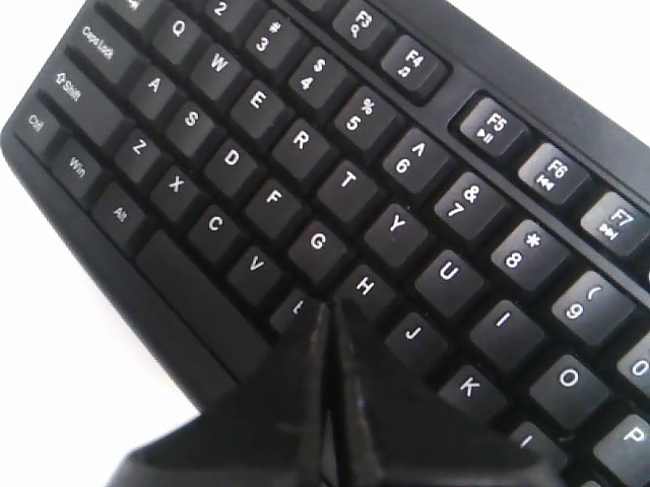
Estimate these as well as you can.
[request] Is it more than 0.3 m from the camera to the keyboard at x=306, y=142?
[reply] nope
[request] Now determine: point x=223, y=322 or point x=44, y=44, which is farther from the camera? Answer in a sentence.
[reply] Point x=44, y=44, it's more distant.
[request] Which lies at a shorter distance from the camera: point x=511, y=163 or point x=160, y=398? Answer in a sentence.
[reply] The closer one is point x=511, y=163.
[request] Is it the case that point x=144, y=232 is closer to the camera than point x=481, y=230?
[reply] nope
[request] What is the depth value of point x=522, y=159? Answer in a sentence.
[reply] The depth is 0.13 m.
